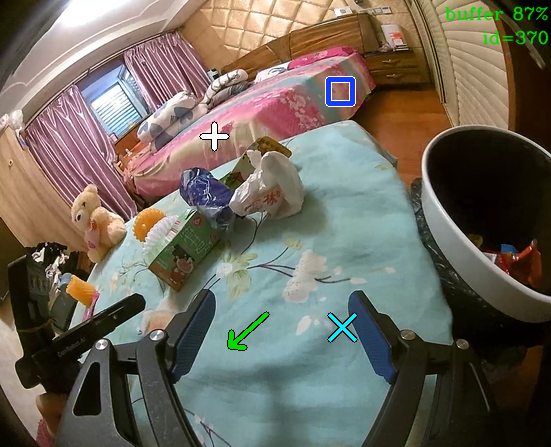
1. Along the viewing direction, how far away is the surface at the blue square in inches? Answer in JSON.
{"estimate_in": 39.1}
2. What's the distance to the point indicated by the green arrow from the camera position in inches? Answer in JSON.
{"estimate_in": 5.6}
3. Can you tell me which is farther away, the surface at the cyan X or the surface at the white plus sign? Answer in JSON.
{"estimate": "surface at the white plus sign"}
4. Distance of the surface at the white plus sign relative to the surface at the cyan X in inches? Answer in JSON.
{"estimate_in": 32.1}
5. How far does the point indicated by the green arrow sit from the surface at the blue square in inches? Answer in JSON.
{"estimate_in": 51.9}
